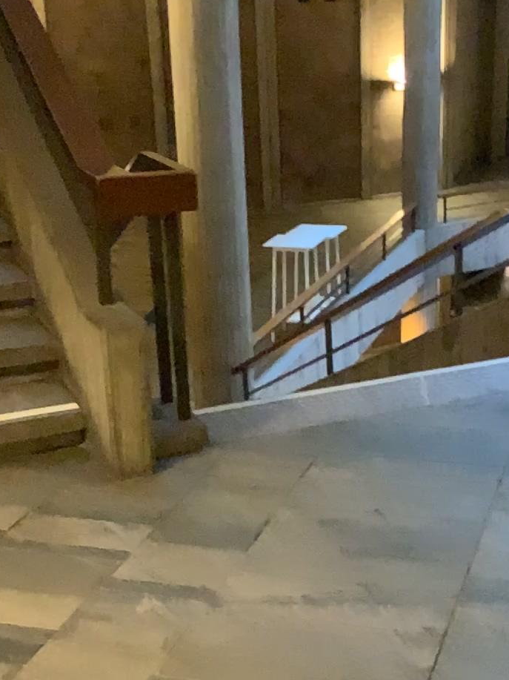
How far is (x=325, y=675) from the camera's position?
258 cm

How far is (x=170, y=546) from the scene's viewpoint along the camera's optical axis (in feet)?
10.6

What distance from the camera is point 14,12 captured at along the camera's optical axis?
177 inches

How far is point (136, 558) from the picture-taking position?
3.16 metres

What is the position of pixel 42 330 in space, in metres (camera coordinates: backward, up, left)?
(-4.17, 0.03, 0.74)

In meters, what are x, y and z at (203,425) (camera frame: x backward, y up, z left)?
(-4.03, -0.29, 0.17)

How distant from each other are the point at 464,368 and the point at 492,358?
0.58 ft

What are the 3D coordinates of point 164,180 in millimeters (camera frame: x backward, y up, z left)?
(-3586, 476, 268)

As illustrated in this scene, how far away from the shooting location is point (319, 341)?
4.87 m

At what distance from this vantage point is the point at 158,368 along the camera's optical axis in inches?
153

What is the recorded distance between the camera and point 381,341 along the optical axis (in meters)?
4.97

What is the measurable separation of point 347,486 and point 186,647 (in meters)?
0.97

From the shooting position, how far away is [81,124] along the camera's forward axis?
12.4ft

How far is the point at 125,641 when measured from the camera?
2.75 meters
